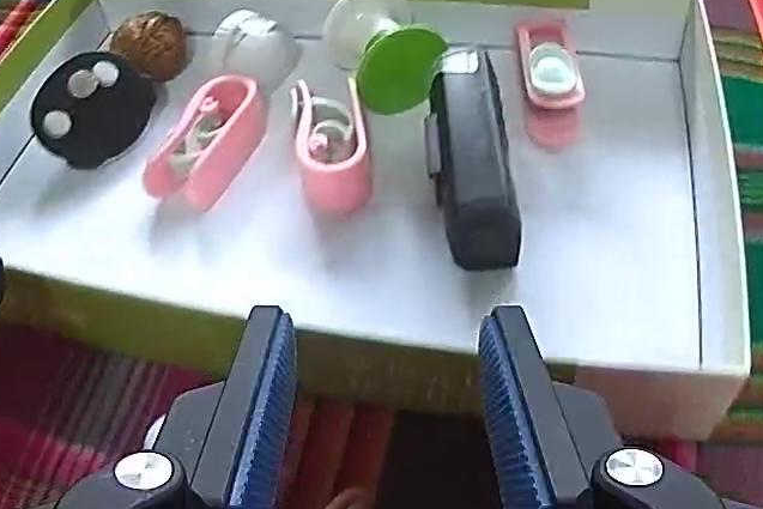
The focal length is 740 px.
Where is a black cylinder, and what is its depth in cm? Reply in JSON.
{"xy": [476, 169], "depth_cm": 19.4}
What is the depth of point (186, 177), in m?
0.233
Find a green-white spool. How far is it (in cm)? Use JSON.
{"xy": [386, 49], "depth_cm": 23.1}
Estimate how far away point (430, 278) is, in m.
0.204
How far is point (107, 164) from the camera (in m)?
0.250
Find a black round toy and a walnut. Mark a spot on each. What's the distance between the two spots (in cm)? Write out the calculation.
Black round toy: pixel (92, 111), depth ~ 24.2 cm
Walnut: pixel (152, 43), depth ~ 26.4 cm
Difference in the image plane ~ 3.0 cm
Depth difference = 26.4 - 24.2 = 2.2 cm
Distance = sqrt(difference in the image plane**2 + depth difference**2) = sqrt(3.0**2 + 2.2**2) = 3.7 cm
